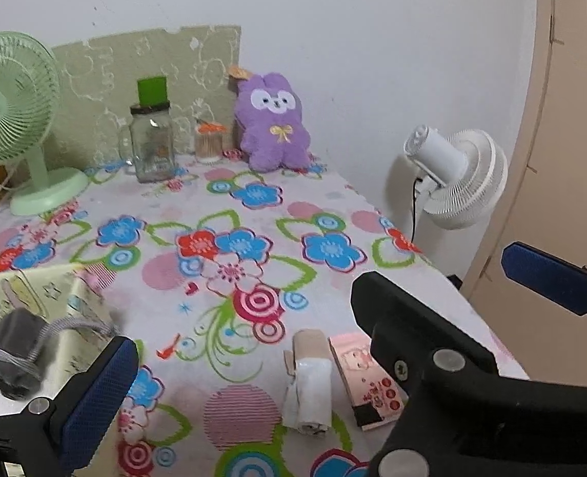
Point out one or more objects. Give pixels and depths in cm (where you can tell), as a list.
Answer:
- pale yellow fabric basket (58, 285): 18.2 cm
- small toothpick jar (210, 142): 58.2 cm
- pink packet (366, 383): 23.2 cm
- purple plush bunny (274, 121): 56.4 cm
- green lid (153, 92): 44.4 cm
- green desk fan (2, 106)

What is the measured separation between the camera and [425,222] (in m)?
1.093

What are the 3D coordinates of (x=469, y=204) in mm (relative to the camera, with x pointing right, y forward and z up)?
(419, 664, 83)

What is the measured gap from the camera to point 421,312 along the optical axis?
2.78 inches

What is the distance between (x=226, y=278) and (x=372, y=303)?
26.5cm

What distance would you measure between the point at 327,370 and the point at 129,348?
0.174 meters

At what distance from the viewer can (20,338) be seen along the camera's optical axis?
129 mm

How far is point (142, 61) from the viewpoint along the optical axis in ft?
1.668

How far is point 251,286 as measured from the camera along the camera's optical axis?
327 millimetres

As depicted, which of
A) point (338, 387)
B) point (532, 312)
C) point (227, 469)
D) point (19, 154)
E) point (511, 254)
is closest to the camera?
point (511, 254)

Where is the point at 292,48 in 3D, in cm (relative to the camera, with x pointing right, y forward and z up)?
(0.7, 60.7, 41.8)

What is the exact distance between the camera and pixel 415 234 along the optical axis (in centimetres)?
110.9

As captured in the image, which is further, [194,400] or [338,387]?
[338,387]

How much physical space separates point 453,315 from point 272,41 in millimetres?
614

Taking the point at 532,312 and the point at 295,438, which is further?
the point at 532,312

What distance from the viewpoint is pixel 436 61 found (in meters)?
0.733

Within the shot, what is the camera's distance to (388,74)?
2.349 ft

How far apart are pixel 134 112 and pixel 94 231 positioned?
0.213 meters
